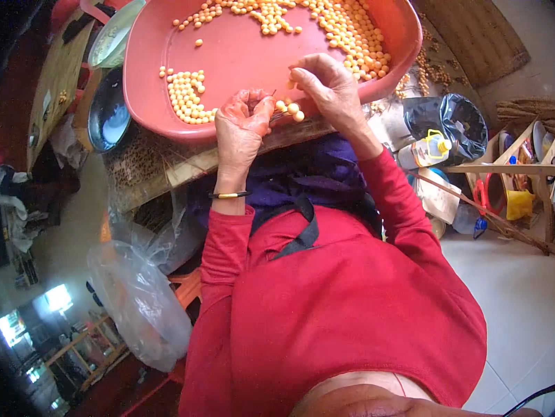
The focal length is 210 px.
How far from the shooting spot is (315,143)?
395 mm

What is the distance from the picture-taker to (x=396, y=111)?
72.2 centimetres

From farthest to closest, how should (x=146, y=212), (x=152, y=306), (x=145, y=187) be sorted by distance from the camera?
(x=146, y=212) → (x=152, y=306) → (x=145, y=187)

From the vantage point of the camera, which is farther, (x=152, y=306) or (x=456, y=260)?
(x=152, y=306)

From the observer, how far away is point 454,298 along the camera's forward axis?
0.15m

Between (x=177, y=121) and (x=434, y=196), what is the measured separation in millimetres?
764

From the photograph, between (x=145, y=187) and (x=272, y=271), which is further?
(x=145, y=187)

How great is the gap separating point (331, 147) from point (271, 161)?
125 millimetres

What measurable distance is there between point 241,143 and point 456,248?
65.0 cm

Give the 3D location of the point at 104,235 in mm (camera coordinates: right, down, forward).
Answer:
(-910, 139, 831)

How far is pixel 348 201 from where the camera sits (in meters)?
0.38

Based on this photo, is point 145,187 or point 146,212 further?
point 146,212

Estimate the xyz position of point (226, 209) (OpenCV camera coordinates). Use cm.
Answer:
(-7.0, 0.1, 28.9)

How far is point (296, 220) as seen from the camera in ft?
1.13

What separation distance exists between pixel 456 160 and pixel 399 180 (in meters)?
0.49

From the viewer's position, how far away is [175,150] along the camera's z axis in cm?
36.6

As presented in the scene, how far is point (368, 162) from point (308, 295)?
0.20 metres

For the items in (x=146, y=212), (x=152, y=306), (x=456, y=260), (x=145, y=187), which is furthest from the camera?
(x=146, y=212)

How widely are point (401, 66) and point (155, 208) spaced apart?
2.686 feet

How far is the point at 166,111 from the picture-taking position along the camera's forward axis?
0.33m

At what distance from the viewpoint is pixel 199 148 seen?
359 mm

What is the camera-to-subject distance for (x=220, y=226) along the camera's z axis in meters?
0.29

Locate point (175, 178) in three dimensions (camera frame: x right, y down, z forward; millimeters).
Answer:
(-197, -57, 374)
